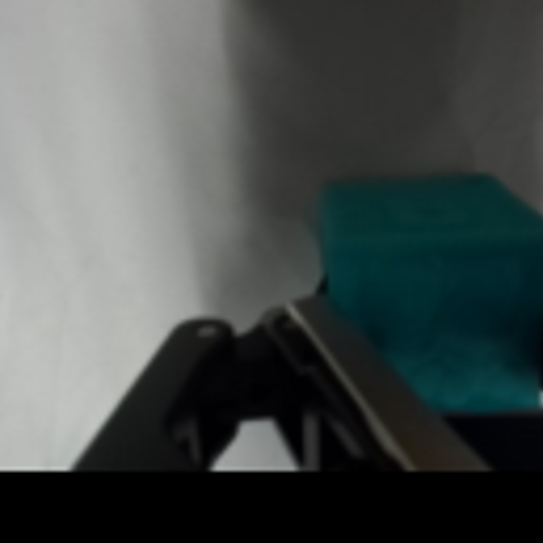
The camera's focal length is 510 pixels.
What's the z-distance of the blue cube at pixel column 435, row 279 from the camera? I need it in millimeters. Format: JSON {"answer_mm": 112}
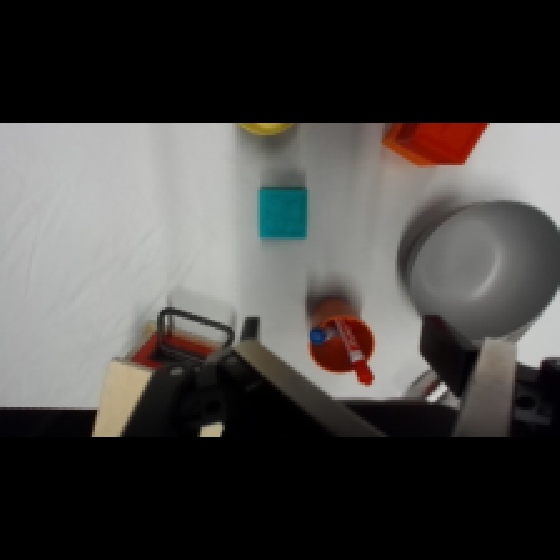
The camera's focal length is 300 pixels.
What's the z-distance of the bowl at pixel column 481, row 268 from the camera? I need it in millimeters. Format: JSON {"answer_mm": 404}
